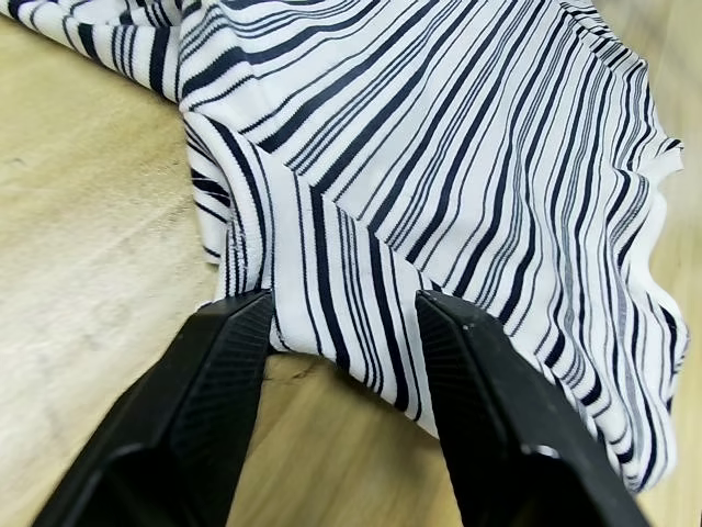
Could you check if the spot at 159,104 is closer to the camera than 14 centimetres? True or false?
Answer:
True
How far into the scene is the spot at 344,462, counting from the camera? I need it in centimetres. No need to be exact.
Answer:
9 centimetres
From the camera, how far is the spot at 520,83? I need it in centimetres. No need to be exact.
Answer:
19 centimetres
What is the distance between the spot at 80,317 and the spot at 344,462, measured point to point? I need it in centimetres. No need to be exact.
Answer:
8 centimetres
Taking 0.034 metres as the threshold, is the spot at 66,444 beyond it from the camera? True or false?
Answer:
True
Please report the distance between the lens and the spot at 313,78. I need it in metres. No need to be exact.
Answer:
0.12 metres
